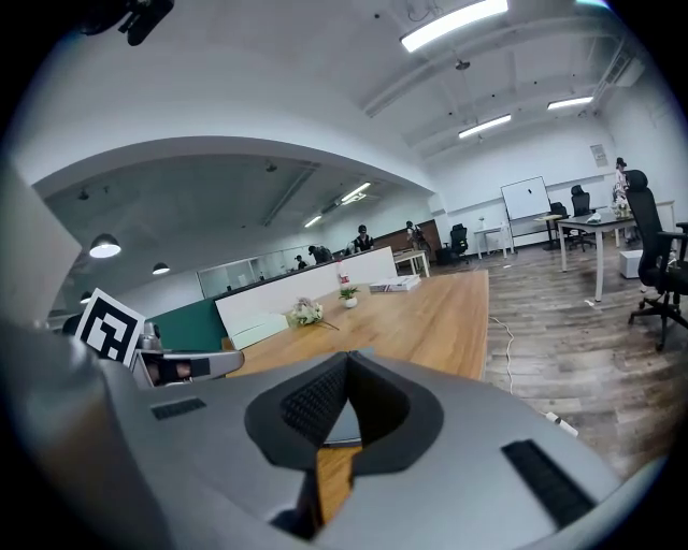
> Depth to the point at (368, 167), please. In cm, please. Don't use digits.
two hundred six centimetres
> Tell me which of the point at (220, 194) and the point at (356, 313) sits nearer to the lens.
the point at (356, 313)
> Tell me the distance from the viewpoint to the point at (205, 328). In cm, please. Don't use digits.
seventy-one centimetres
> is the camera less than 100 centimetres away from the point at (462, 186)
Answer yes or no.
no
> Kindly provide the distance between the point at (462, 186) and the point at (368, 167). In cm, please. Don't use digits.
three hundred eighteen centimetres
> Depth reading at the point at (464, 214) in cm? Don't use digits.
three hundred seventy-one centimetres
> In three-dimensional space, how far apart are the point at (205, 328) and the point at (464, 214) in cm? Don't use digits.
five hundred twenty-eight centimetres
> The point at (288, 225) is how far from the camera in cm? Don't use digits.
five hundred fifty-nine centimetres
